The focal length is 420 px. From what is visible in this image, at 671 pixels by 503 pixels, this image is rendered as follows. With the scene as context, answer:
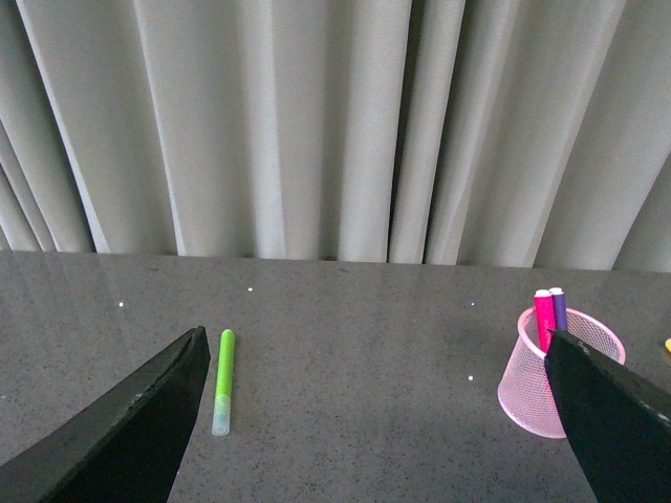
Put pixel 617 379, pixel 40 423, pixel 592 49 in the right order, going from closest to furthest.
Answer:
pixel 617 379
pixel 40 423
pixel 592 49

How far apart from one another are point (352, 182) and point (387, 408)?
1.028 ft

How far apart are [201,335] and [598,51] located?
1.900 feet

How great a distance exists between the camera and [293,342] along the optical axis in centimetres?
50.0

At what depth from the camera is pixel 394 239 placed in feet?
2.147

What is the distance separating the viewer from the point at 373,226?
63.0 cm

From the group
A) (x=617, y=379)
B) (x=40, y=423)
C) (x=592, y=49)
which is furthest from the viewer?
(x=592, y=49)

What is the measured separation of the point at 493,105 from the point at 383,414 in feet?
1.299

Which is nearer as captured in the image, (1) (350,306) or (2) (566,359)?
(2) (566,359)

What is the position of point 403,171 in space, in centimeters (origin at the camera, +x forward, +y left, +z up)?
(59.1, -9.6, 12.2)

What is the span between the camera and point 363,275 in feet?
2.079

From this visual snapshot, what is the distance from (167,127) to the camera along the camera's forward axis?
0.531 metres

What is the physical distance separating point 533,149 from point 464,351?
30.3 centimetres

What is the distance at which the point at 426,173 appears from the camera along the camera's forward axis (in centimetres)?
58.1

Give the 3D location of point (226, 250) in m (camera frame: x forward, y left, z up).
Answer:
(0.682, 0.176, 0.011)

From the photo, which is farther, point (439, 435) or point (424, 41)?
point (424, 41)

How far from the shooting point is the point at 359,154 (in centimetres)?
57.0

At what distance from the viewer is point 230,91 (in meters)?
0.554

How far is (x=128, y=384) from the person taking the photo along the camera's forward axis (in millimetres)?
77

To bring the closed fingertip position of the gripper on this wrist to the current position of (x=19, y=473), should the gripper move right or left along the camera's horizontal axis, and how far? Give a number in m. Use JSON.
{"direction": "left", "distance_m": 0.053}

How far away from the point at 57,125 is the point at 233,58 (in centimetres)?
25.3

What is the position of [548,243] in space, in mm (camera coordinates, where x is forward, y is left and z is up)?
(678, -348, 22)

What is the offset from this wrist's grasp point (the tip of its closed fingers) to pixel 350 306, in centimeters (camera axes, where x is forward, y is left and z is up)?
(46.3, -1.2, -4.5)

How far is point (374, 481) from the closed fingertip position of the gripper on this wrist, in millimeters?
309

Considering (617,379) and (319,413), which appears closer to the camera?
(617,379)

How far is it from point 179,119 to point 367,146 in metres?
0.246

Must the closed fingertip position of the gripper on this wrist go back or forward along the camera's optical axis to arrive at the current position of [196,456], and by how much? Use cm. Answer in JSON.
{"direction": "forward", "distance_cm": 26.6}
